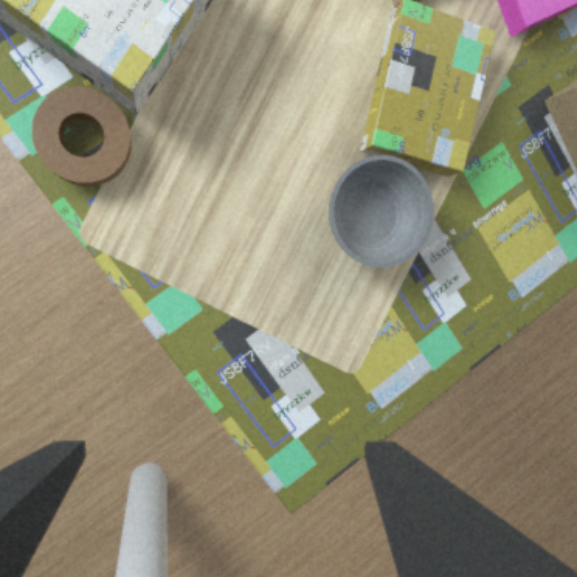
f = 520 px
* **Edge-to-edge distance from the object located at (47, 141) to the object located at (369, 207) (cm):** 15.8 cm
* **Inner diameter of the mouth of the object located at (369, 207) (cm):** 8.2 cm
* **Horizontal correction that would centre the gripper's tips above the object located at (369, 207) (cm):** 18.1 cm
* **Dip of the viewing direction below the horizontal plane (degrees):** 76°
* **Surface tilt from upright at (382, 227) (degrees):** 89°
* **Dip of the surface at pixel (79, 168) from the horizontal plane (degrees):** 0°
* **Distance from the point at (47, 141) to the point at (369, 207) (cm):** 25.6 cm
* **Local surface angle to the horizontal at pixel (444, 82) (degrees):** 0°
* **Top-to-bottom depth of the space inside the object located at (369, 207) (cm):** 2.6 cm
